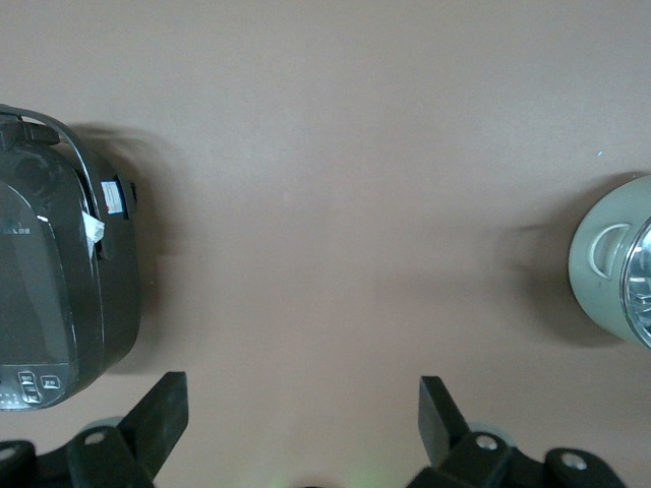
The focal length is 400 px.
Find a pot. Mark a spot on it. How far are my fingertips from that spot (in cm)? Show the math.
Where the fingertips would meet: at (303, 397), depth ≈ 16.4 cm
Pot: at (610, 268), depth ≈ 48.5 cm
Ahead = object depth - fingertip depth = 48.5 - 16.4 = 32.1 cm
Right of the fingertips ≈ 36.1 cm
Down from the fingertips ≈ -3.7 cm
Straight-line distance = √(ahead² + right² + down²) = √(32.1² + 36.1² + (-3.7)²) = 48.4 cm
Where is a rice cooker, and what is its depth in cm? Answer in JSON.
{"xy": [56, 285], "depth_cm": 45.6}
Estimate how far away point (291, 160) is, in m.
0.609
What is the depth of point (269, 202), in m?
0.621
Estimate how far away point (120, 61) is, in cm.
59.6
